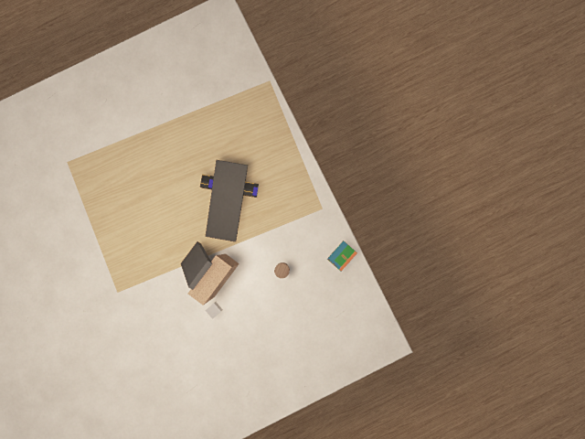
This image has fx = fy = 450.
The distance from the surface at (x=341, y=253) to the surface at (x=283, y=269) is 14 cm.
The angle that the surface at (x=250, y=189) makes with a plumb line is 89 degrees.
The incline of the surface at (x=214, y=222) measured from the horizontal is 12 degrees.
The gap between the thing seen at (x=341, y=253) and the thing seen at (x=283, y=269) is 9 cm.
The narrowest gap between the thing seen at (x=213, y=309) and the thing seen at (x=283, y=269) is 15 cm.
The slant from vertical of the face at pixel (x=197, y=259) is 24 degrees.
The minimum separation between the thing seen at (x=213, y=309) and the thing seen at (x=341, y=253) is 27 cm.
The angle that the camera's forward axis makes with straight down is 3 degrees.
